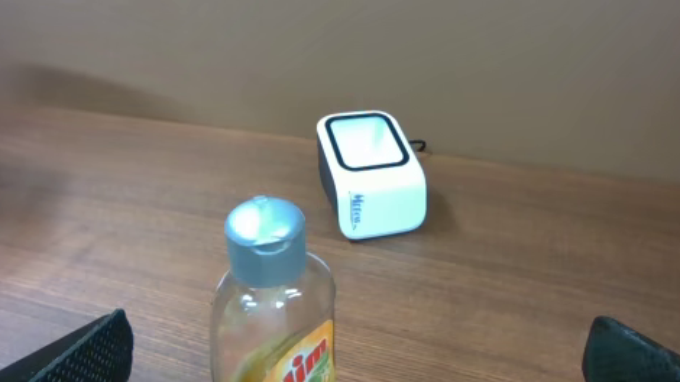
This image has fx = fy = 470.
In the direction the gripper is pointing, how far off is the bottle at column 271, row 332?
About 7.0 centimeters along the axis.

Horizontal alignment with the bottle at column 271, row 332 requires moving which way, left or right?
Left, I think.

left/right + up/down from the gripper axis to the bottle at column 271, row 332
The gripper should go 3.5 centimeters left and 6.5 centimeters down.

